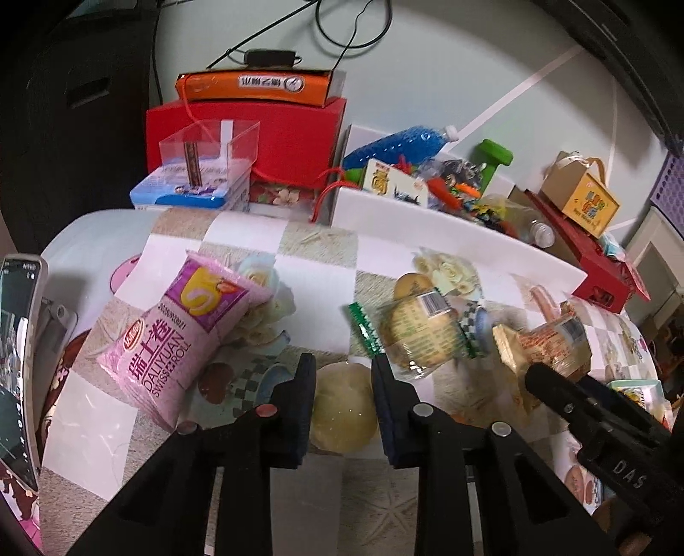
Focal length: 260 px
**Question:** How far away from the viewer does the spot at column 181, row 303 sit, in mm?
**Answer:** 120

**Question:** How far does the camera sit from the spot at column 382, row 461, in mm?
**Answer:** 126

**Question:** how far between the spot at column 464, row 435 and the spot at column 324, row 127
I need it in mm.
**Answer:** 340

